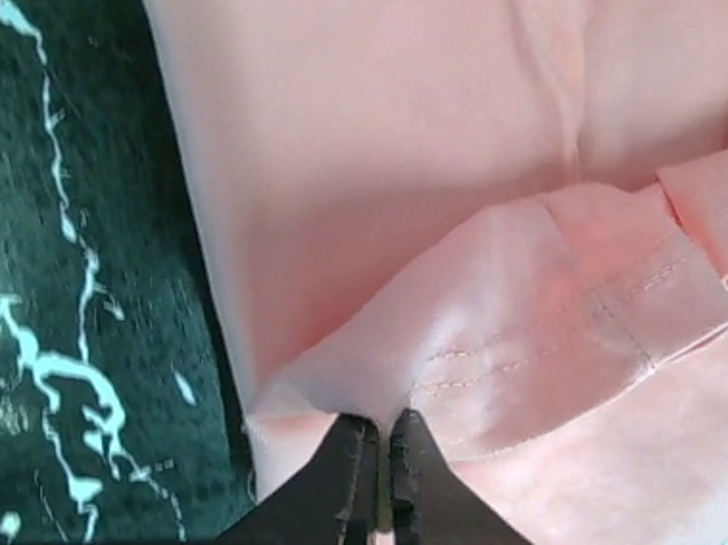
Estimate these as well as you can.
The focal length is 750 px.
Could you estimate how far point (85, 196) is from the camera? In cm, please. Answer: 16.9 centimeters
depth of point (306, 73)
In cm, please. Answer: 16.6 centimeters
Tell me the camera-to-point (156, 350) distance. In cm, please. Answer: 18.8 centimeters
